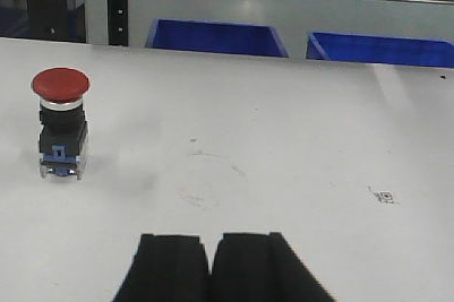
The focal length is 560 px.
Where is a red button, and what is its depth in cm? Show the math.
Pixel: (59, 85)
Edge pixels: (32, 85), (90, 85)
Size in the image = 90 - 32 = 58 px
Physical size ≈ 3.7 cm
Distance = focal length * physical size / size in the image = 560 * 3.7 / 58 = 35.7 cm
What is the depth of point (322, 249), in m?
0.374
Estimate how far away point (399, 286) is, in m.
0.353
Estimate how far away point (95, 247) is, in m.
0.354
